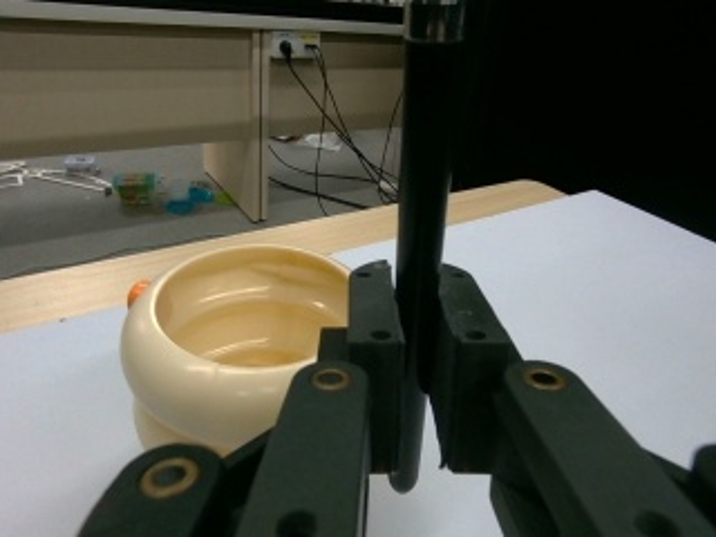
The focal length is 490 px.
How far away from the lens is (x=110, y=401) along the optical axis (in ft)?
0.863

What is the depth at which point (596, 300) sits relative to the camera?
1.314 ft

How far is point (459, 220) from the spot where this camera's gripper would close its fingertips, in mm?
448

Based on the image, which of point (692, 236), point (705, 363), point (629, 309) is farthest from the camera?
point (692, 236)

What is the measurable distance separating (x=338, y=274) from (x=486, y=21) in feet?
4.211

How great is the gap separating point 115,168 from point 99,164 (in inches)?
3.29

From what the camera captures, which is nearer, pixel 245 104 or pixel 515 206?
pixel 515 206

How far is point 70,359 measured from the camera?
0.286m

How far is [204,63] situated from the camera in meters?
1.478

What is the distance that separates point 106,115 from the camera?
4.672ft

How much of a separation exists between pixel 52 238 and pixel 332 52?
3.722ft

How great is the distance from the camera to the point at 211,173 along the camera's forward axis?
2151 millimetres

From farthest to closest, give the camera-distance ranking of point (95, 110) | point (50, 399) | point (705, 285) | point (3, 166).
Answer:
point (3, 166)
point (95, 110)
point (705, 285)
point (50, 399)

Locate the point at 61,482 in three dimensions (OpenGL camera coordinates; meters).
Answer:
(-0.135, -0.097, -0.222)

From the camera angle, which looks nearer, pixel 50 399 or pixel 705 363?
pixel 50 399

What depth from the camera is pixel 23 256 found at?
1.544m

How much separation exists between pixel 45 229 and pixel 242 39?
0.946 m

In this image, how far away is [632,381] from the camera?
1.051 ft

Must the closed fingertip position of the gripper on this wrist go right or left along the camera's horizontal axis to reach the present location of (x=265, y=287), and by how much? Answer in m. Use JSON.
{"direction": "left", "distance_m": 0.056}

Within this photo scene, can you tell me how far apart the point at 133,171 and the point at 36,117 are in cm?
80.7

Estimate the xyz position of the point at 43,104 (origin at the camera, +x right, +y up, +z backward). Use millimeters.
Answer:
(-857, 449, -1332)

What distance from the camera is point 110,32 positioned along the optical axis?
1.318 meters

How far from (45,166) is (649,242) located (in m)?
2.359

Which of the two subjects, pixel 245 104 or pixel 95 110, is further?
pixel 245 104

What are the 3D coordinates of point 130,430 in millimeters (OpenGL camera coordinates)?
(-116, -83, -249)

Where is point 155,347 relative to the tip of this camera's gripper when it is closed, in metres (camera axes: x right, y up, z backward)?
(-0.080, -0.019, -0.051)

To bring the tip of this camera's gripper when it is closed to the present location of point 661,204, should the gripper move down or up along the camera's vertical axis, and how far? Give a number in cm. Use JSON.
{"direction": "up", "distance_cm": 13.3}
